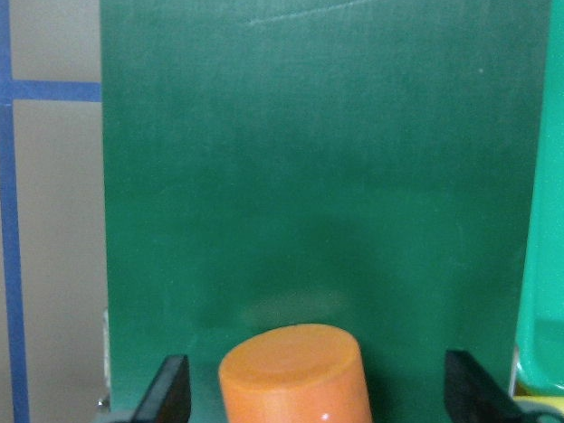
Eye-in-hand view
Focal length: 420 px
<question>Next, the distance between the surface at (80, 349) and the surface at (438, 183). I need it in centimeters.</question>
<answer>The distance is about 21.6 cm.</answer>
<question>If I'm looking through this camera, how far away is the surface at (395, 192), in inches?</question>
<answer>The camera is 5.7 in from the surface at (395, 192).</answer>
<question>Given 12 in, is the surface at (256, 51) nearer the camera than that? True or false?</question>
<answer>true</answer>
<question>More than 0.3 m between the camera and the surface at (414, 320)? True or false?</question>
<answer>false</answer>
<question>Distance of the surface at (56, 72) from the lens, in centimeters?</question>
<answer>22.1 cm from the camera.</answer>
